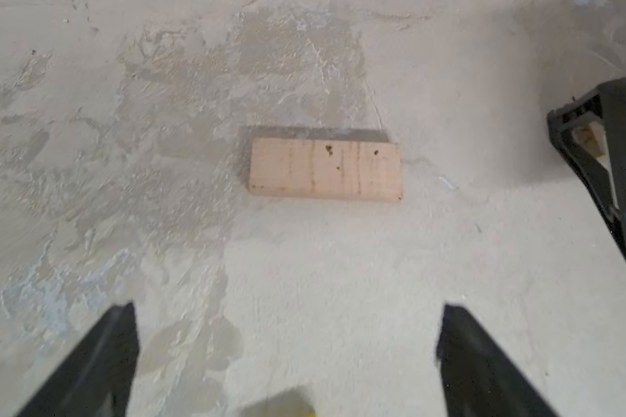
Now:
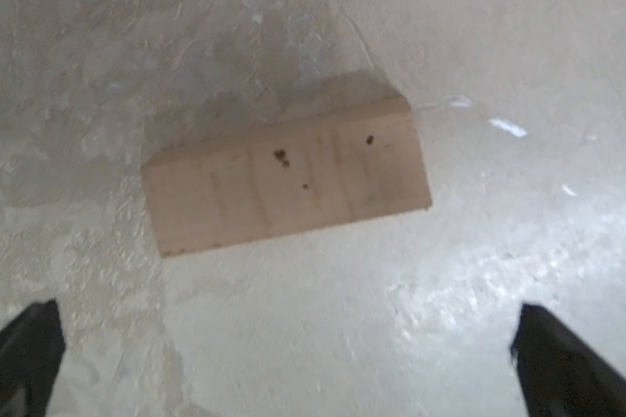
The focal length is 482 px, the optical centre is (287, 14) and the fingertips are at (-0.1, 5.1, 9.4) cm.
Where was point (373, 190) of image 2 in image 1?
[373, 179]
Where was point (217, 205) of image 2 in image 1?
[288, 166]
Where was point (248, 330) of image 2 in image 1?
[275, 270]
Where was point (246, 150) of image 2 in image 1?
[311, 141]
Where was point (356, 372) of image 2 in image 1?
[336, 318]
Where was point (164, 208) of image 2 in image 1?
[259, 161]
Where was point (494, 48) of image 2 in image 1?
[444, 138]
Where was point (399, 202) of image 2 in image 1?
[385, 190]
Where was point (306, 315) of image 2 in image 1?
[313, 269]
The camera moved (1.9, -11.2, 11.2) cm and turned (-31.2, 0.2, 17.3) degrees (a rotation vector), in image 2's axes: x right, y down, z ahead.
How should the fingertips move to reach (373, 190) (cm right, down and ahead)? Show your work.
Match in image 1: (373, 179)
Lens distortion: small
With the camera's turn undone = (373, 179) rotated by (31.2, -0.2, -17.3) degrees = (374, -120)
Parallax in y = -120 - 190 = -310 px
Pixels from centre = -120 - 14 = -134 px
Depth = (focal length × move down - pixels from centre × move ahead) / parallax = (482 × (-11.2) - (-134) × 11.2) / (-310) = (-5398.4 - (-1500.8)) / (-310) = -3897.6 / (-310) = 12.6 cm
Right of the camera ≈ 2.3 cm
Down from the camera ≈ 4.3 cm
Offset = (right, down, depth) - fingertips = (2.3, 4.3, 12.6) - (-0.1, 5.1, 9.4) = (2.4, -0.8, 3.2) cm
Between the fingers? no
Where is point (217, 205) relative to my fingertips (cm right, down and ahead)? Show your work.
Match in image 1: (288, 166)
Lens distortion: small
With the camera's turn undone = (288, 166) rotated by (31.2, -0.2, -17.3) degrees = (291, -106)
Parallax in y = -106 - 205 = -311 px
Pixels from centre = -106 - 14 = -120 px
Depth = (focal length × move down - pixels from centre × move ahead) / parallax = (482 × (-11.2) - (-120) × 11.2) / (-311) = (-5398.4 - (-1344)) / (-311) = -4054.4 / (-311) = 13.0 cm
Right of the camera ≈ -1.9 cm
Down from the camera ≈ 4.9 cm
Offset = (right, down, depth) - fingertips = (-1.9, 4.9, 13.0) - (-0.1, 5.1, 9.4) = (-1.8, -0.2, 3.6) cm
Between the fingers? no
